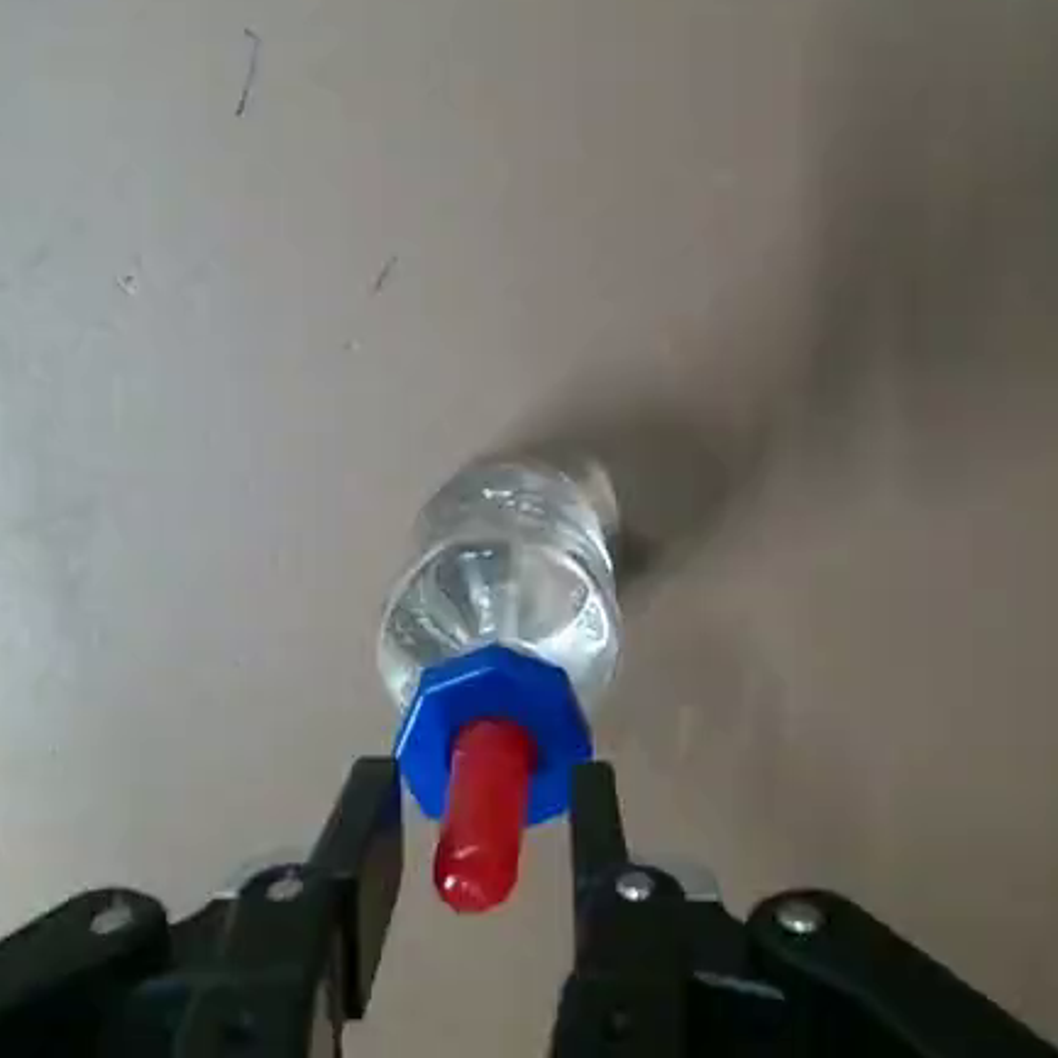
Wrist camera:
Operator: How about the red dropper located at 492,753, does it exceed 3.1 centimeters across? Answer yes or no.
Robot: No.
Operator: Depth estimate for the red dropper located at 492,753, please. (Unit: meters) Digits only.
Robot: 0.161
